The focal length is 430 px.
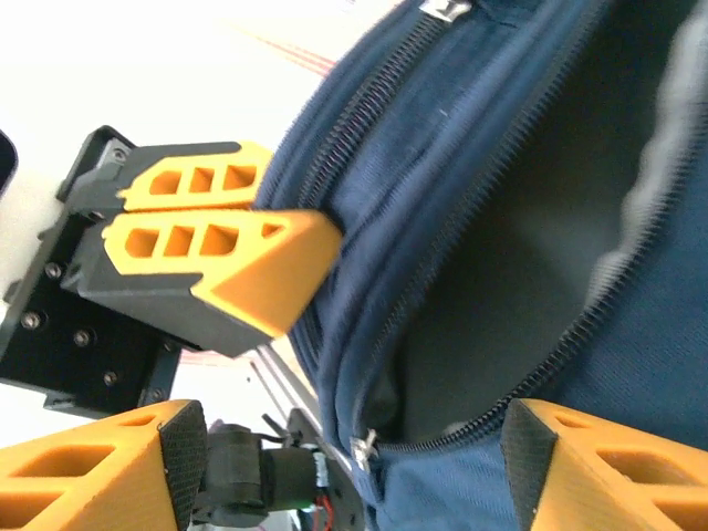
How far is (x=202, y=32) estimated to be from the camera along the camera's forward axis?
24.72 inches

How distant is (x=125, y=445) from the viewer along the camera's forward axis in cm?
7.0

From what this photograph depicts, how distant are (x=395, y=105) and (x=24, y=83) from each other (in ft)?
2.15

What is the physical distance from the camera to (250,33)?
65.7 centimetres

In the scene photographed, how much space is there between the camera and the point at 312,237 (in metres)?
0.11

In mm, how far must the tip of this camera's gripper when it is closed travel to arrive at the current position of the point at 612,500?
50

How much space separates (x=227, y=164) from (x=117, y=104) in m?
0.59

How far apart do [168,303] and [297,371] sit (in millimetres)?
515

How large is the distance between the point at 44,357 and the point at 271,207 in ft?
0.29

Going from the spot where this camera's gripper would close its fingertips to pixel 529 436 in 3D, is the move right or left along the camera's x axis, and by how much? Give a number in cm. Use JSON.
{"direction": "right", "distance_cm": 3.2}

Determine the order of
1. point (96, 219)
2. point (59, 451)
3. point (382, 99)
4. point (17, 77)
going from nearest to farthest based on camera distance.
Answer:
point (59, 451)
point (382, 99)
point (96, 219)
point (17, 77)

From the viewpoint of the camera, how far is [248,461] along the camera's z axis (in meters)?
0.42

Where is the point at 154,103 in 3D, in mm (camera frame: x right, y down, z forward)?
(-292, -233, 621)

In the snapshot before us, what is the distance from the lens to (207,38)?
633 millimetres

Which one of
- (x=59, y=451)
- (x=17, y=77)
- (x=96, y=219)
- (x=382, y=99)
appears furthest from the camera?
(x=17, y=77)

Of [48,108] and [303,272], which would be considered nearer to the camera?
[303,272]

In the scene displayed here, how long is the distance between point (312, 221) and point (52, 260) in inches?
3.60

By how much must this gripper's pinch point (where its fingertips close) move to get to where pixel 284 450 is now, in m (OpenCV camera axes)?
(-0.080, 0.173, 0.388)

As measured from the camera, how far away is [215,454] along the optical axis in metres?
0.42

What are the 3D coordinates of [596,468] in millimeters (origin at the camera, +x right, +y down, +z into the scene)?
(36, 30, 64)

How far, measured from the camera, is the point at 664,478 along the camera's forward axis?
6.7 cm

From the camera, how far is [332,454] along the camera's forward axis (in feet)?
1.60

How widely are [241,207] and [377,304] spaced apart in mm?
47

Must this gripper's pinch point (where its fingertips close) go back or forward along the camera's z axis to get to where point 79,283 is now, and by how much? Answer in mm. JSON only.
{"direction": "forward", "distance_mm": 27}

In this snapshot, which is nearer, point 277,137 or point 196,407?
point 196,407

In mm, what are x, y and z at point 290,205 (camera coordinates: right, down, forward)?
(-17, -15, 110)

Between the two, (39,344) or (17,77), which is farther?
(17,77)
